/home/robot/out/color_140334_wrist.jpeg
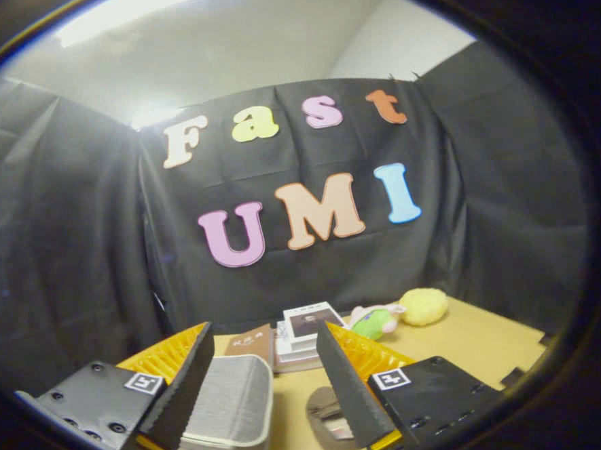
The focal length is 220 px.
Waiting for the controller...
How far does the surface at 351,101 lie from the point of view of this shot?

1114 mm

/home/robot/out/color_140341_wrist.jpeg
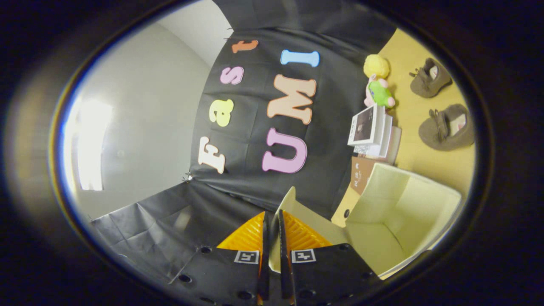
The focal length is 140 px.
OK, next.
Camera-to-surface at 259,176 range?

1112 mm

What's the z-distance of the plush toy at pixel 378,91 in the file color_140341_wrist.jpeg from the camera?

392 mm

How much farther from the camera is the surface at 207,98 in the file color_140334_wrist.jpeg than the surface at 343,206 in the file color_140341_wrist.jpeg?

374 mm

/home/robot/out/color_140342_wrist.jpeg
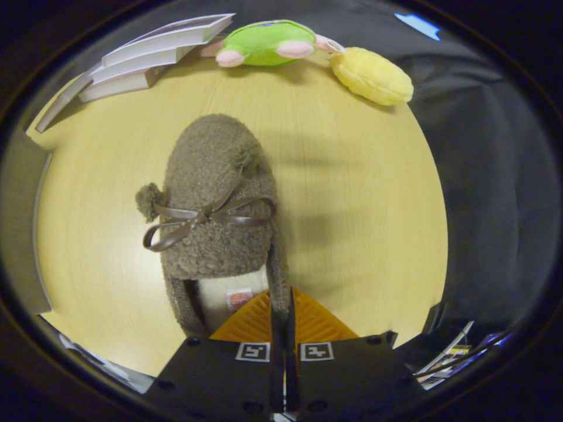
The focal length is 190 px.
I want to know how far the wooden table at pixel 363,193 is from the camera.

219 mm

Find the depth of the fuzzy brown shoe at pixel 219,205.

103 mm

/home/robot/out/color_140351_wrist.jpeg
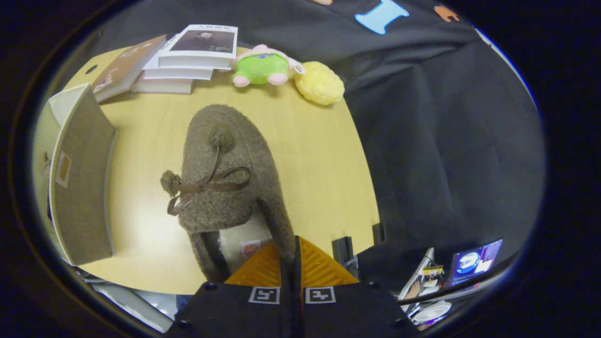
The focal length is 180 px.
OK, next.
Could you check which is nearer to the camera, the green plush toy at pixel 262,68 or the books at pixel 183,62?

the books

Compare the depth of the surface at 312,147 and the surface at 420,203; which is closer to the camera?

the surface at 312,147

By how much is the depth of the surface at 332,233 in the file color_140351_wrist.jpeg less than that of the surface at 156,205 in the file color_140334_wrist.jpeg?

657 mm

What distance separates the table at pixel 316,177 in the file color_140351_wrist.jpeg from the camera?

417 mm

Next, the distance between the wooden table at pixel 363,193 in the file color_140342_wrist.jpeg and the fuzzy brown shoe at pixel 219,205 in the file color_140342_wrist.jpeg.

178 mm

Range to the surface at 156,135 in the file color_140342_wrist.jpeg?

171 mm

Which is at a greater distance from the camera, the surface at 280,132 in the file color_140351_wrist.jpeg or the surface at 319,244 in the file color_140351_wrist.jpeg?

the surface at 280,132 in the file color_140351_wrist.jpeg

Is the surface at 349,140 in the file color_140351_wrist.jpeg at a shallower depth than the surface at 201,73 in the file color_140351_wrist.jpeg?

no

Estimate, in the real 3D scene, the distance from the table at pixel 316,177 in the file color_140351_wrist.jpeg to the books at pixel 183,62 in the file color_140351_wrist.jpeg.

431 mm

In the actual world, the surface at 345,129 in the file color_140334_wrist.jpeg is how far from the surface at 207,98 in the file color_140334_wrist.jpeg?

912 mm

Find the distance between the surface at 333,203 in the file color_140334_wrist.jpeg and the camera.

1035 mm

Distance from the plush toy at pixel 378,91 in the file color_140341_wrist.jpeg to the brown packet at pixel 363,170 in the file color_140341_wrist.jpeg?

407 mm

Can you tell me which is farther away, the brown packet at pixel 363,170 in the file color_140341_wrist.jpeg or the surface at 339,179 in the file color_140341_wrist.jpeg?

the surface at 339,179 in the file color_140341_wrist.jpeg

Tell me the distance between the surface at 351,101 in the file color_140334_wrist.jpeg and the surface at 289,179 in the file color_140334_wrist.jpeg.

700 mm

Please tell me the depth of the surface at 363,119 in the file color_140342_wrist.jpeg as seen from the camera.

263 mm

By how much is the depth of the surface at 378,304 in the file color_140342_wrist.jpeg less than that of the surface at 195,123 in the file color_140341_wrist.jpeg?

989 mm

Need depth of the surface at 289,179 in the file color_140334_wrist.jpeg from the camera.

1055 mm

